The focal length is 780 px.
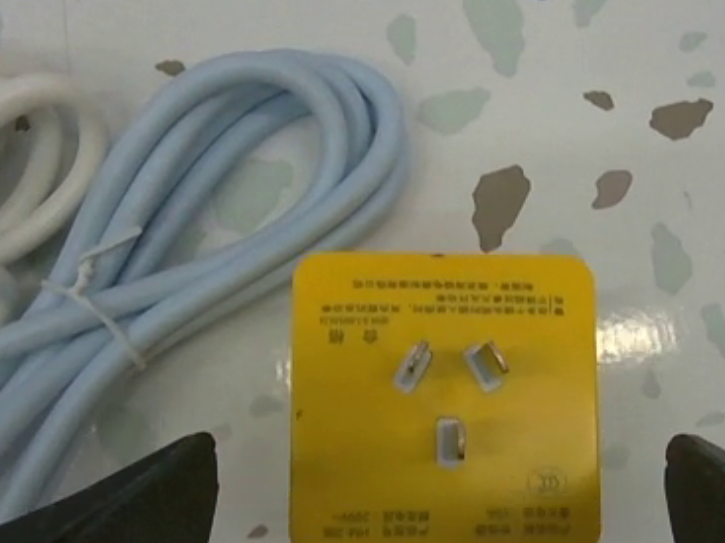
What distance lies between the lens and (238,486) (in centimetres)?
20.5

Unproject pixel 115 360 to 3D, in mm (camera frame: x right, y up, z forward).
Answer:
(-57, -21, 185)

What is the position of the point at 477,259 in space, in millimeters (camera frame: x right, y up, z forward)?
(23, 2, 156)

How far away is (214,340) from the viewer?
0.694ft

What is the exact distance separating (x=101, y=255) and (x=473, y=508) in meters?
0.107

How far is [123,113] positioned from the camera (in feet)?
0.729

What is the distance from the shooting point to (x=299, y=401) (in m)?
0.149

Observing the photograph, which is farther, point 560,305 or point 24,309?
point 24,309

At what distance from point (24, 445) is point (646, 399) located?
6.24 inches

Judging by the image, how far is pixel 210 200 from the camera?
21.8 centimetres

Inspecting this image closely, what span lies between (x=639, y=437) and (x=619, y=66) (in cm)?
10.6

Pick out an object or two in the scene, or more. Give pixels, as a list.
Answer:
- coiled blue cable [135, 301]

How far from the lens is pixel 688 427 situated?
0.675 feet

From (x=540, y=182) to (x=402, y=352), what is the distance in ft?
0.294

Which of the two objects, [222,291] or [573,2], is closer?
[222,291]

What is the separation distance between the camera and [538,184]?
0.218 meters

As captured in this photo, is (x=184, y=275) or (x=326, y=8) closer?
(x=184, y=275)

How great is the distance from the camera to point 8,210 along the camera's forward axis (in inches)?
7.34
